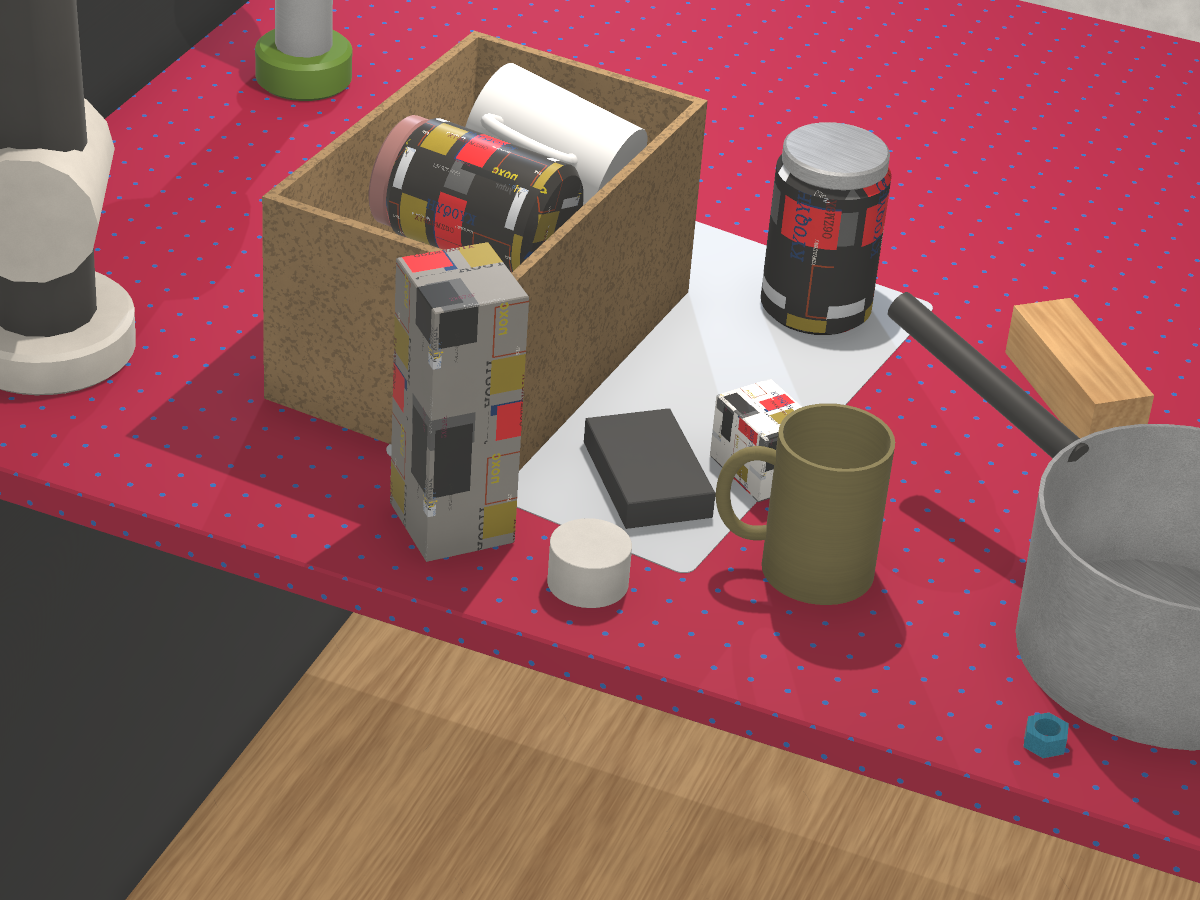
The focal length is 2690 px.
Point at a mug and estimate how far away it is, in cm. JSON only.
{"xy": [819, 502], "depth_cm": 175.6}
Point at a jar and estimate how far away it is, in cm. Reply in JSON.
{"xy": [470, 189], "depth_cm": 187.8}
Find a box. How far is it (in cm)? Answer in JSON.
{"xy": [648, 468], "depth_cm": 187.7}
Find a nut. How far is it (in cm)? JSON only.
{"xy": [1049, 729], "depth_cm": 170.9}
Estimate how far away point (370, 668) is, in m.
3.094
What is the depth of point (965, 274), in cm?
216.1
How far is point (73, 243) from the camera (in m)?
1.877
